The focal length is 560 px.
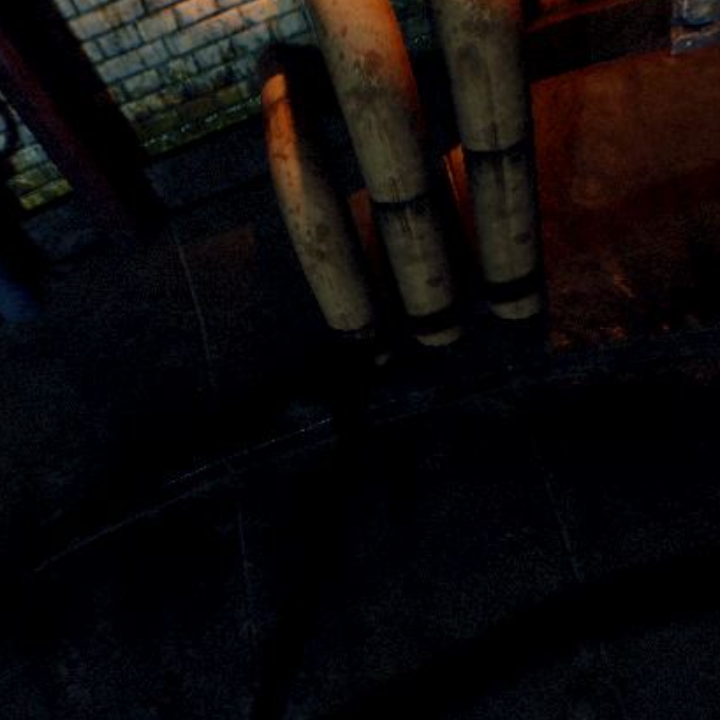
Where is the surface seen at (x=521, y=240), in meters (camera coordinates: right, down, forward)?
(0.54, -0.40, 1.89)

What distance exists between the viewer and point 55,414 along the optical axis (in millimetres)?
2504

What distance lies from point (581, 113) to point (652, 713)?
2.26 meters

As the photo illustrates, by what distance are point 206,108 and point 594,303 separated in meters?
1.95

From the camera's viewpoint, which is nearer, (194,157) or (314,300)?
(314,300)

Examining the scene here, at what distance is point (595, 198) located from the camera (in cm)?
236

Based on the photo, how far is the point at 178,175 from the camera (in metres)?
2.73

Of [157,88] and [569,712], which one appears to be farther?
[157,88]

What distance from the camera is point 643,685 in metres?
1.39

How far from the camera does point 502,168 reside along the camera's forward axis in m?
1.69

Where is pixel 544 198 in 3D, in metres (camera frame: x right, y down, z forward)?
(0.80, -0.70, 2.42)

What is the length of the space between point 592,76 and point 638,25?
10.1 inches

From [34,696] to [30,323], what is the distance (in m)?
1.63

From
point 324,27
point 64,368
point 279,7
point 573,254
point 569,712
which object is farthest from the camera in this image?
point 64,368

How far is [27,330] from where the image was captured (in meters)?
2.70

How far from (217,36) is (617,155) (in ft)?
5.93

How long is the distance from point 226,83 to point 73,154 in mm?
759

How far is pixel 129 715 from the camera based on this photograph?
171cm

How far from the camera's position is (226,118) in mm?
2704

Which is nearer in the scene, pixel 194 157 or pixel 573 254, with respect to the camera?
pixel 573 254

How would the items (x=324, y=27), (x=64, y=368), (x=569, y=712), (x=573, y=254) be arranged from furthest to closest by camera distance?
(x=64, y=368) → (x=573, y=254) → (x=324, y=27) → (x=569, y=712)

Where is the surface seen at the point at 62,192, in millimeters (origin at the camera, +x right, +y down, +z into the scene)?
(-1450, -817, 2744)

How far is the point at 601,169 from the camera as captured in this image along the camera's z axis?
2.40 meters
